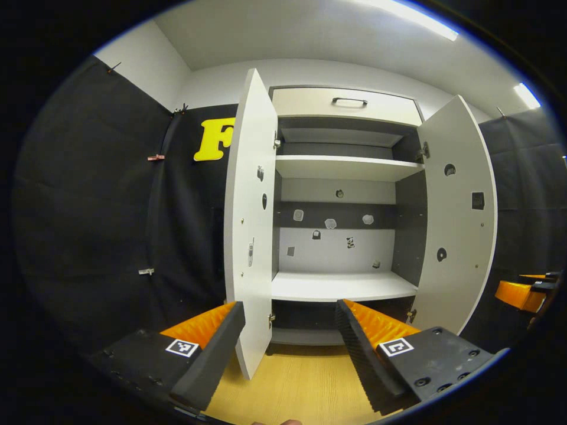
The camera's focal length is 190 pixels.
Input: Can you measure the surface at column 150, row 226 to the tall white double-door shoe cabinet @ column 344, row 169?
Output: Approximately 36.9in.
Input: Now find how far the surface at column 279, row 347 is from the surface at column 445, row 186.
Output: roughly 31.1in
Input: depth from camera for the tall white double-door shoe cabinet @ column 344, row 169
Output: I'd estimate 22.4in.
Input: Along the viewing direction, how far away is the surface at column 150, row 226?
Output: Somewhere near 31.4in.
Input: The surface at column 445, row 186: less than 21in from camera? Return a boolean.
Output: True
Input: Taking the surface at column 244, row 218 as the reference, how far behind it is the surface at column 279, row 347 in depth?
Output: Something like 9.0in.
